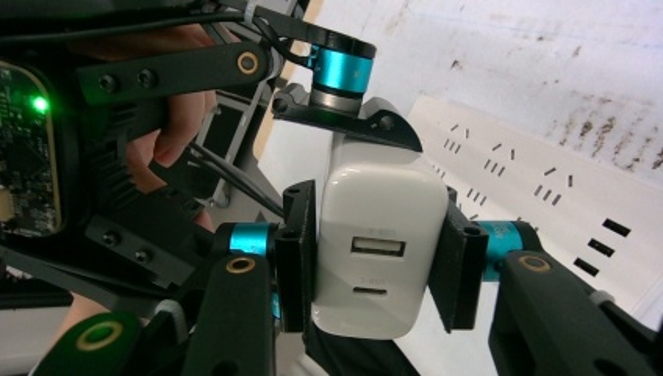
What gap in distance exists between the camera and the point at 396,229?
0.278 feet

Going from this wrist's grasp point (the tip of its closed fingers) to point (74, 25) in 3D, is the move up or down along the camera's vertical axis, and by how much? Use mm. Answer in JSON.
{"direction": "up", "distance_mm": 49}

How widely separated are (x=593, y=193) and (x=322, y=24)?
0.444 metres

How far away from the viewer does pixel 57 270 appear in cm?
10.7

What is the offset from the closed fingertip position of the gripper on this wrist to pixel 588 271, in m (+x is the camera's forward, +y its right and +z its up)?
(0.085, 0.142, -0.043)

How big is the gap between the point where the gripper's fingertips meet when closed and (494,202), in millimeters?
174

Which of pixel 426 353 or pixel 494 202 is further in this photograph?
pixel 426 353

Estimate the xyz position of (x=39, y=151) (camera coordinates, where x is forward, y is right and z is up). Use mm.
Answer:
(91, -79, 10)

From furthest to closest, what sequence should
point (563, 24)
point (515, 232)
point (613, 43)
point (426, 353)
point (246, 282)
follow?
point (426, 353) → point (563, 24) → point (613, 43) → point (515, 232) → point (246, 282)

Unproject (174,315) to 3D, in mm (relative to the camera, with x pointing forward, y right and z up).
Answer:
(63, -29, -24)

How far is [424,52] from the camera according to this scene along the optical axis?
1.179 feet

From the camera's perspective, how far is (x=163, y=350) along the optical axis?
5.9 cm

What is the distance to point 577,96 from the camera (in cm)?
24.3

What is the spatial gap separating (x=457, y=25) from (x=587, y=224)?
0.226 m

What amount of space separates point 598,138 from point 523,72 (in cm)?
8.0

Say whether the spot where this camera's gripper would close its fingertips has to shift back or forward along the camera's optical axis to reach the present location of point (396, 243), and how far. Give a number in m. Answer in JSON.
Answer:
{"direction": "back", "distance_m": 0.026}

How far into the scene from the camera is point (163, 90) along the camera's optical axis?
9.4 cm

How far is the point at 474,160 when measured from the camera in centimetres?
26.5

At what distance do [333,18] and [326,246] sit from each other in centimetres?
49.4

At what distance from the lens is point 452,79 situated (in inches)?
12.86

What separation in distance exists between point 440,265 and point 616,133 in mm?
215

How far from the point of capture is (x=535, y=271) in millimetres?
67

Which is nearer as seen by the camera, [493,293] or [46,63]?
[46,63]

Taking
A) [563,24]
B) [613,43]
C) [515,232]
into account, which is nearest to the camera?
[515,232]

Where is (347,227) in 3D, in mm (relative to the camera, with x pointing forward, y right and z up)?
(84, 4, -10)

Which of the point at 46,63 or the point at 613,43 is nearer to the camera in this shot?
the point at 46,63

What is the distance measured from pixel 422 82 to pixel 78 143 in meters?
0.321
